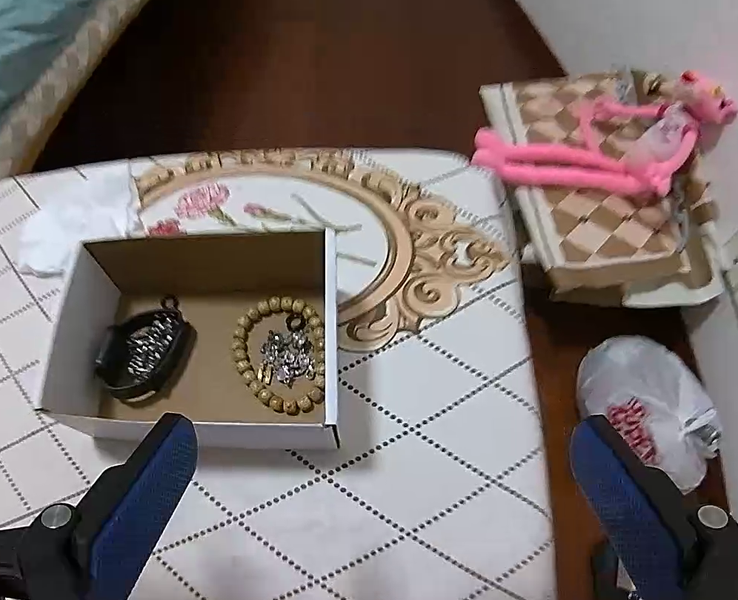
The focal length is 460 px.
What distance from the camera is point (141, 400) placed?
0.286 m

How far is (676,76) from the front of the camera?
65.4 cm

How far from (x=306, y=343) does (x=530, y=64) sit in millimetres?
1361

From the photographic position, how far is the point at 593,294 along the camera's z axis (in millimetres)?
659

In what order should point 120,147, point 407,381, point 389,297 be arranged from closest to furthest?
point 407,381 < point 389,297 < point 120,147

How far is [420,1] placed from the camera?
4.775ft

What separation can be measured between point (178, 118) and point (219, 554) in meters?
1.143

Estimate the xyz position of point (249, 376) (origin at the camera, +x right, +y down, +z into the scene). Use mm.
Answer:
(-79, 50, 291)

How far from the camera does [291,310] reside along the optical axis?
0.318 m

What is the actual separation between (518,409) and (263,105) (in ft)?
3.537

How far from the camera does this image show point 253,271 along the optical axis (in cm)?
30.5

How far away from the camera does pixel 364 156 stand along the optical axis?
0.399 meters

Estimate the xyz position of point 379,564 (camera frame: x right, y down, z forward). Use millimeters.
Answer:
(5, 159, 243)

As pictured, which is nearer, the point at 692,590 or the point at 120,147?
the point at 692,590

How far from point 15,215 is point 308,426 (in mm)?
401

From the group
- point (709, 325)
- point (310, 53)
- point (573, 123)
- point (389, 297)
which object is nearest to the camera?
point (389, 297)

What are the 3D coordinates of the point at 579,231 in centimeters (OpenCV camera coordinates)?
(32.8, -10.7, 65.7)

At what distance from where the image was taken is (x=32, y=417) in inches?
10.76

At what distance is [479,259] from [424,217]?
58 millimetres

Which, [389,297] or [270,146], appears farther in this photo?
[270,146]

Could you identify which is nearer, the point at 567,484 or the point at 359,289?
the point at 359,289

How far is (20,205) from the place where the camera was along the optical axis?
1.223 ft

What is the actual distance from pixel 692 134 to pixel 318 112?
0.869m
